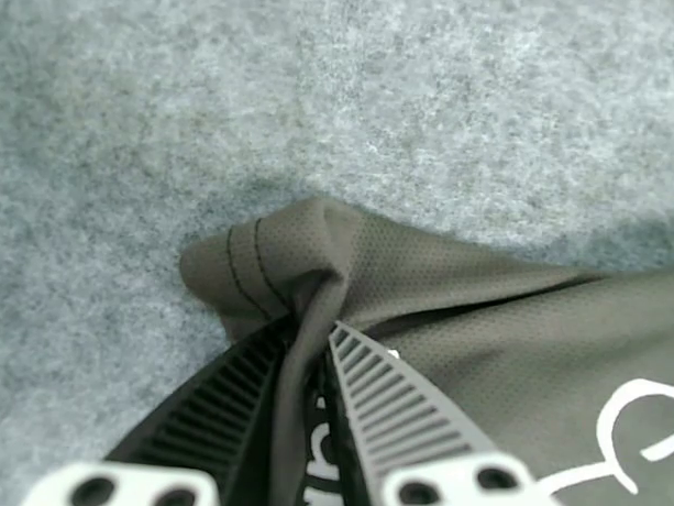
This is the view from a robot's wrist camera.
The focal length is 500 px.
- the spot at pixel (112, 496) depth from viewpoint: 0.070 m
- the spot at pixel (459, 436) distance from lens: 0.087 m
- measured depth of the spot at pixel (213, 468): 0.082 m
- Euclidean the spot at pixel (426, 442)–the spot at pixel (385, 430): 0.007 m
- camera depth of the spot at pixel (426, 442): 0.085 m
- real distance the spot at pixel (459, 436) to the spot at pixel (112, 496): 0.055 m
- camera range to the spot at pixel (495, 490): 0.075 m
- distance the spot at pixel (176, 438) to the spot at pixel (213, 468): 0.009 m
